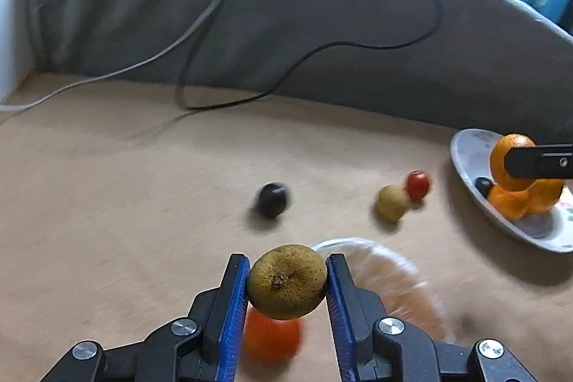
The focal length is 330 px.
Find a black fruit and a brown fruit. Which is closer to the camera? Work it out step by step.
Black fruit: at (273, 199), depth ≈ 21.7 cm
Brown fruit: at (287, 288), depth ≈ 10.1 cm
Comparison: 10.1 < 21.7
Closer: brown fruit
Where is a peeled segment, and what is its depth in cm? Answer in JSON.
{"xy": [381, 268], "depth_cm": 18.7}
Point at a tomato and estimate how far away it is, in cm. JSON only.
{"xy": [273, 336], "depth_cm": 14.2}
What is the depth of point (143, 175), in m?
0.229
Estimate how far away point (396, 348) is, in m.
0.070
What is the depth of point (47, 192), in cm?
19.5
